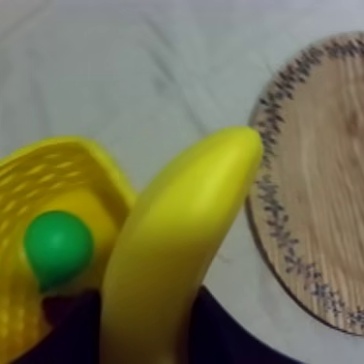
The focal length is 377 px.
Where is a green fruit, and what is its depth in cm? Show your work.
Position in the image: (58, 246)
Edge pixels: (45, 213), (72, 279)
Size in the image = √((72 − 45)² + (279 − 213)²) = 71 px
Physical size ≈ 6.7 cm
Depth = focal length × physical size ÷ size in the image = 377 × 6.7 ÷ 71 = 35.6 cm
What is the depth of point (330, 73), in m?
0.34
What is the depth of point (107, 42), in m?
0.42
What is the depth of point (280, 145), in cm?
34.4
